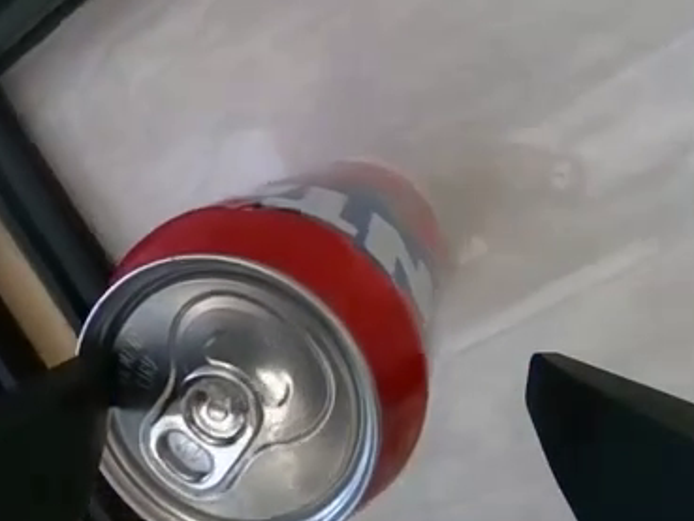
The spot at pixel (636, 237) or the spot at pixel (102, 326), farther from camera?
the spot at pixel (636, 237)
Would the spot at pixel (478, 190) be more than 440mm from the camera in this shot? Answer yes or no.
no
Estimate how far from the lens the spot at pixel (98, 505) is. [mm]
254mm
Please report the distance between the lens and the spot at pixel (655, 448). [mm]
81mm
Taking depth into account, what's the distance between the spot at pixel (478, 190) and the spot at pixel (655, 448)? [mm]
143mm
